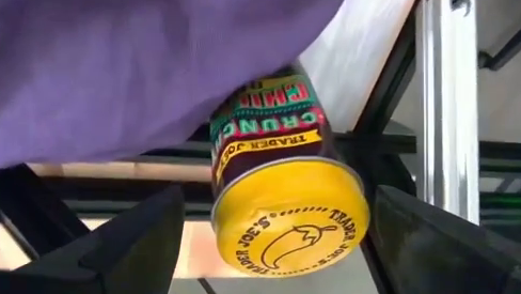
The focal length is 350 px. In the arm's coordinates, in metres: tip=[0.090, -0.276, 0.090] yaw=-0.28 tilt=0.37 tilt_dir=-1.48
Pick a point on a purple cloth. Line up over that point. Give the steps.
Purple cloth: at (109, 44)
Going straight down, the gripper lands at: (283, 202)
Offset right in the image ≈ -0.051 m
Offset up in the image ≈ 0.039 m
Image right, in the arm's axes = (cos(yaw), sin(yaw)) = (cos(-0.28), sin(-0.28)) = (0.961, -0.276)
Image up, in the arm's axes = (-sin(yaw), cos(yaw)) = (0.276, 0.961)
Move = offset right × image right + offset up × image up = -0.051 × (0.961, -0.276) + 0.039 × (0.276, 0.961) = (-0.038, 0.052) m
Target = tip + move = (0.090, -0.276) + (-0.038, 0.052) = (0.052, -0.224) m
Length of the move = √((-0.038)² + 0.052²) = 0.064 m
Lined up already (within 0.02 m)? 0.064 ≥ 0.02, so no
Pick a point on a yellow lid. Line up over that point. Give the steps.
Yellow lid: at (289, 228)
Going straight down, the gripper lands at: (283, 202)
Offset right in the image ≈ 0.002 m
Offset up in the image ≈ -0.012 m
Image right, in the arm's axes = (cos(yaw), sin(yaw)) = (cos(-0.28), sin(-0.28)) = (0.961, -0.276)
Image up, in the arm's axes = (-sin(yaw), cos(yaw)) = (0.276, 0.961)
Move = offset right × image right + offset up × image up = 0.002 × (0.961, -0.276) + (-0.012) × (0.276, 0.961) = (-0.001, -0.012) m
Target = tip + move = (0.090, -0.276) + (-0.001, -0.012) = (0.089, -0.288) m
Length of the move = √((-0.001)² + (-0.012)²) = 0.012 m
Lined up already (within 0.02 m)? 0.012 < 0.02, so yes
